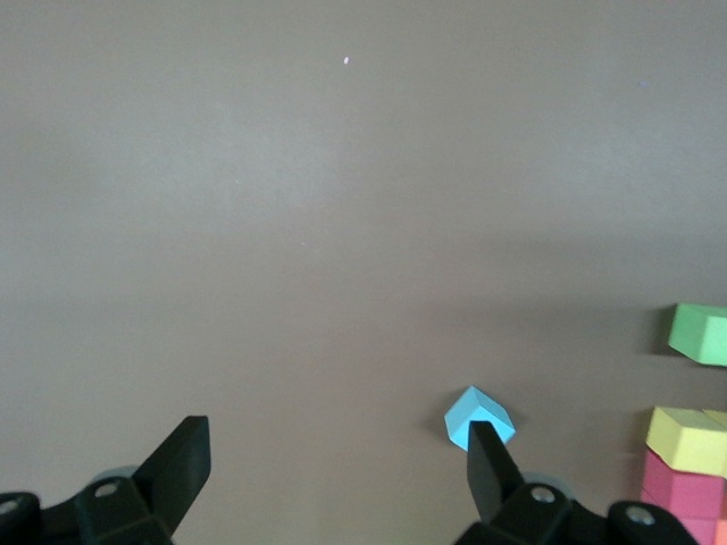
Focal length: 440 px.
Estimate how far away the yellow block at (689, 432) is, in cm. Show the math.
Physical span ≈ 8.0 cm
Edges: (684, 470), (692, 410)
Span in pixels = √((692 - 684)² + (470 - 410)²) = 61 px
Distance = focal length × physical span / span in pixels = 440 × 8.0 / 61 = 57.7 cm
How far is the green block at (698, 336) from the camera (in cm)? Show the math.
Physical span ≈ 6.9 cm
Edges: (698, 305), (698, 361)
Span in pixels = 361 - 305 = 56 px
Distance = focal length × physical span / span in pixels = 440 × 6.9 / 56 = 54.2 cm
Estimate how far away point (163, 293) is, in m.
0.612
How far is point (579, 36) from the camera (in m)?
0.523
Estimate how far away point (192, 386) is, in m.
0.635
